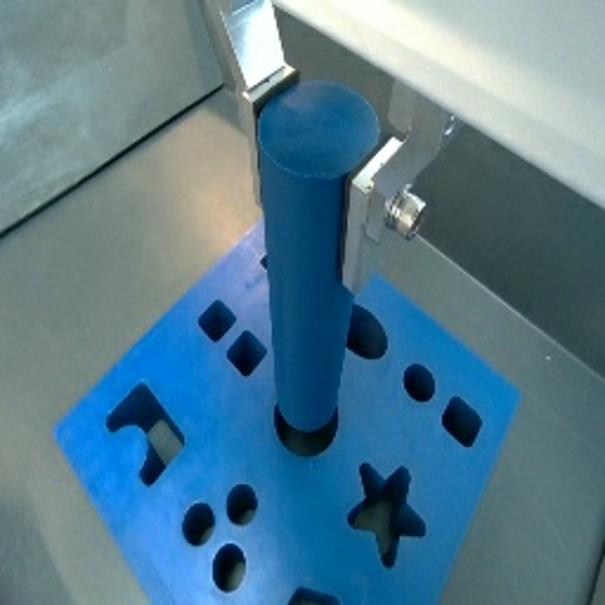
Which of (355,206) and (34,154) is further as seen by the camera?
(34,154)

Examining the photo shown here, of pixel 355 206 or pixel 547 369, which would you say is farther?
pixel 547 369

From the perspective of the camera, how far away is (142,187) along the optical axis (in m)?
0.415

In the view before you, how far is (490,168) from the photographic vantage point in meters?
0.318

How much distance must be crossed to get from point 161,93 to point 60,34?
109 mm

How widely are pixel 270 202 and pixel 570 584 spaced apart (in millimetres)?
286

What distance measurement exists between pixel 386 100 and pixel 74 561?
15.39 inches

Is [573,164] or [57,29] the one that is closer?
[573,164]

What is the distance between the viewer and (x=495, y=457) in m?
0.236

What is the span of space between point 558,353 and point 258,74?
0.336 metres

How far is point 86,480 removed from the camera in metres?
0.225

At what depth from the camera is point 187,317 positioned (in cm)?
27.9

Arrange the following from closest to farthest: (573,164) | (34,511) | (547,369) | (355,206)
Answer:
(573,164)
(355,206)
(34,511)
(547,369)

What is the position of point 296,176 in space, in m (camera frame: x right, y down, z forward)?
(0.000, -0.028, 0.109)

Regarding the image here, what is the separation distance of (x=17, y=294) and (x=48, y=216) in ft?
0.258

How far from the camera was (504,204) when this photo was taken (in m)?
0.321

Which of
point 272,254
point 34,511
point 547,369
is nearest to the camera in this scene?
point 272,254

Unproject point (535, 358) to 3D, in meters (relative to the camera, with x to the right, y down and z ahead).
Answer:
(0.213, 0.037, 0.325)

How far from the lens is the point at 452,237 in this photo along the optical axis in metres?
0.366

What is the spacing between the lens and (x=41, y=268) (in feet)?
1.188

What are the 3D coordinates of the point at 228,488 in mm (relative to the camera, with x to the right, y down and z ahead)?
(-41, 85, 225)

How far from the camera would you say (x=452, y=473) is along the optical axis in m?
0.231

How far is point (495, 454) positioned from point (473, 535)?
0.056 m
